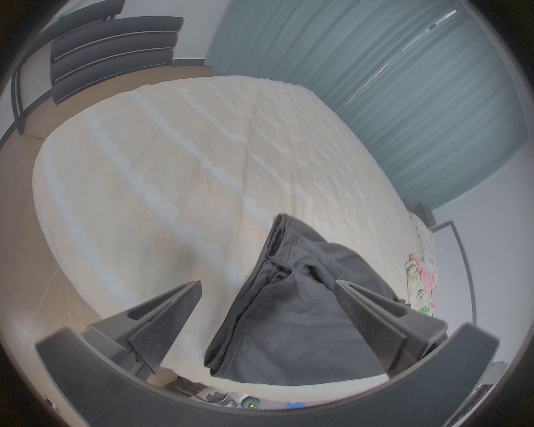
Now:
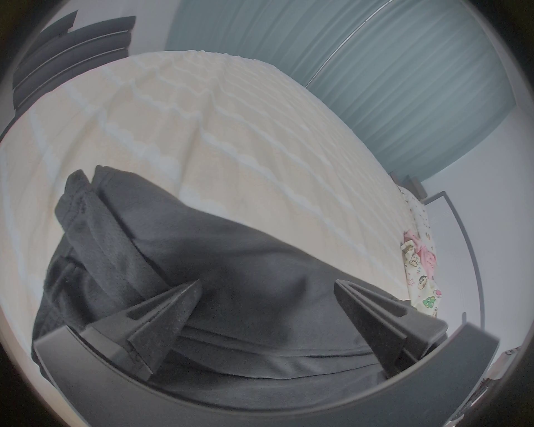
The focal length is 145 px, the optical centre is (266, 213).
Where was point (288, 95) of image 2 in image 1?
[333, 132]
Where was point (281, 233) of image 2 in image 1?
[347, 242]
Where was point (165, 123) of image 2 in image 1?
[289, 166]
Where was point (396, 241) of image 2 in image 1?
[403, 260]
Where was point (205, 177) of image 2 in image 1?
[317, 208]
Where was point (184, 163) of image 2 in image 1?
[308, 199]
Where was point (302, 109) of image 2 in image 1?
[344, 146]
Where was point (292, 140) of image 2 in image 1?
[345, 181]
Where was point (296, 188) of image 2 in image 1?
[350, 217]
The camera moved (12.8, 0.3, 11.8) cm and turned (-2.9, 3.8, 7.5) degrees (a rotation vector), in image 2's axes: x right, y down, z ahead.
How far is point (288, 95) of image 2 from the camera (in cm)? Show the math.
Same point in image 1: (333, 132)
Lens distortion: too large to triangulate
Depth by eye ≈ 42.0 cm
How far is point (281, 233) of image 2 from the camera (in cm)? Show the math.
Same point in image 1: (347, 242)
Lens distortion: too large to triangulate
Depth by eye ≈ 14.6 cm
